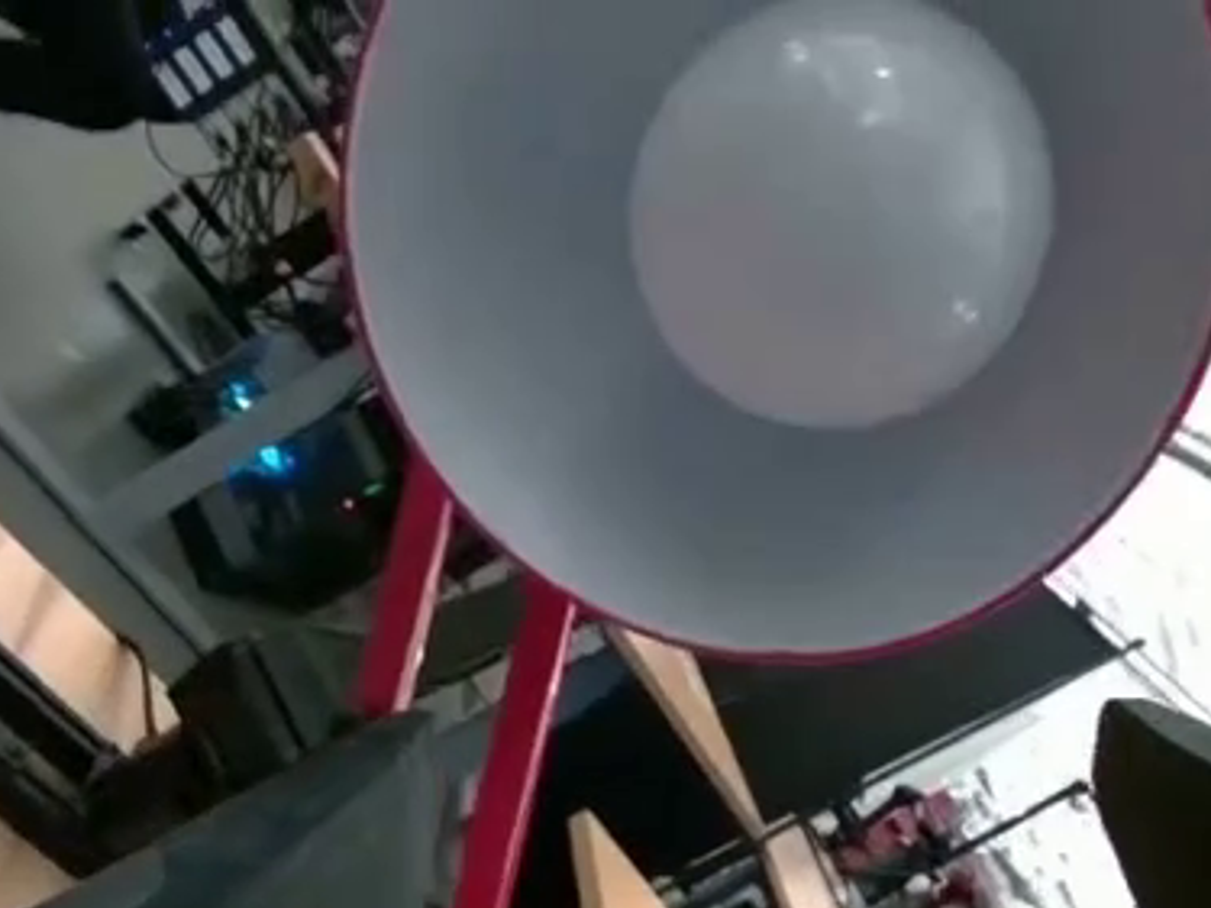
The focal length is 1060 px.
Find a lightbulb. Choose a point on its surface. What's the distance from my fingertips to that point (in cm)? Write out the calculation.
Where the fingertips would meet: pixel (759, 762), depth ≈ 10.9 cm
Lightbulb: pixel (841, 221), depth ≈ 14.4 cm
Forward = object depth − fingertip depth = 14.4 − 10.9 = 3.5 cm
Right of the fingertips ≈ 1.5 cm
Down from the fingertips ≈ -6.8 cm
Distance = √(forward² + right² + down²) = √(3.5² + 1.5² + (-6.8)²) = 7.8 cm
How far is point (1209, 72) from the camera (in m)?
0.127
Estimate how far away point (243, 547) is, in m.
2.204
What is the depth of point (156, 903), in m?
0.066
